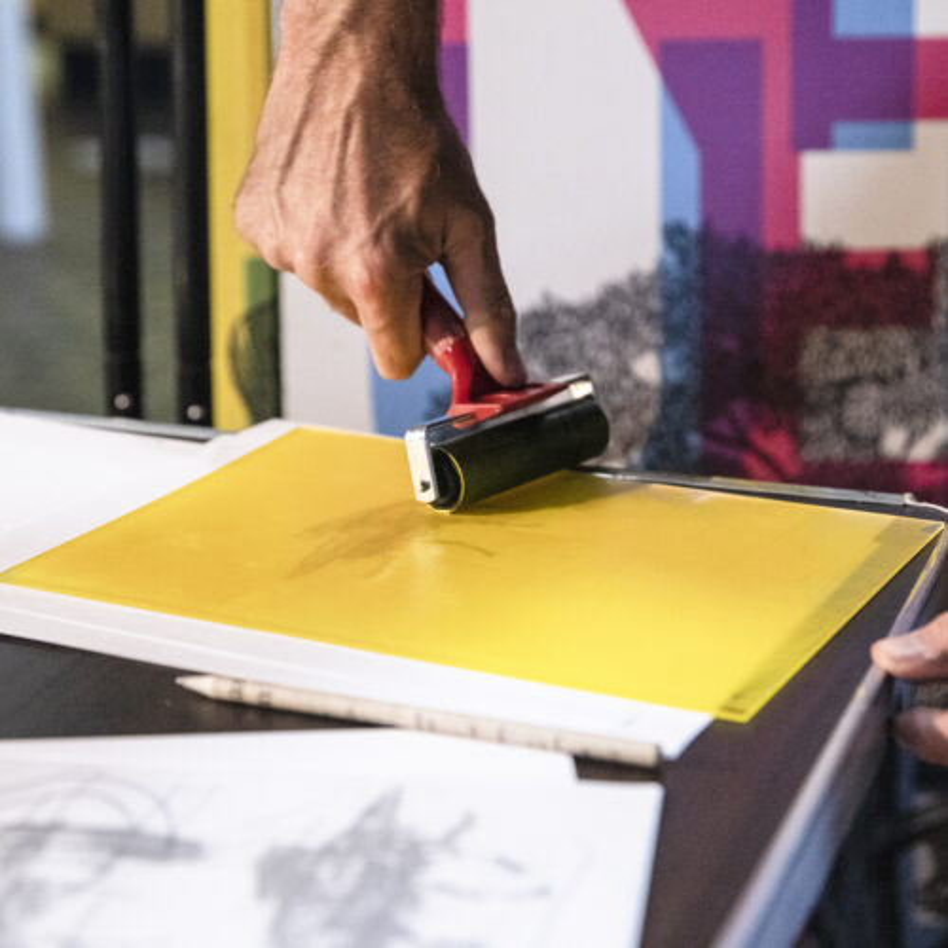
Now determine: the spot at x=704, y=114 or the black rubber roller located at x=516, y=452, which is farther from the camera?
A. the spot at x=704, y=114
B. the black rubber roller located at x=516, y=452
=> A. the spot at x=704, y=114
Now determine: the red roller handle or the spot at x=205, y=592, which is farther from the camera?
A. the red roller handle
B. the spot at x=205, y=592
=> A. the red roller handle
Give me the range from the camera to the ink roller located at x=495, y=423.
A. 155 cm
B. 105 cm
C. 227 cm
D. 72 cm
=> B. 105 cm
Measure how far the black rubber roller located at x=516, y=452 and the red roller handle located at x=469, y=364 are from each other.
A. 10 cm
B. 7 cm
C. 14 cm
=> B. 7 cm
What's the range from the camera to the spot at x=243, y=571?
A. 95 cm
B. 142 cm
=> A. 95 cm
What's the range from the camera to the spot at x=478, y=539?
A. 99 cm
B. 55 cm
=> A. 99 cm
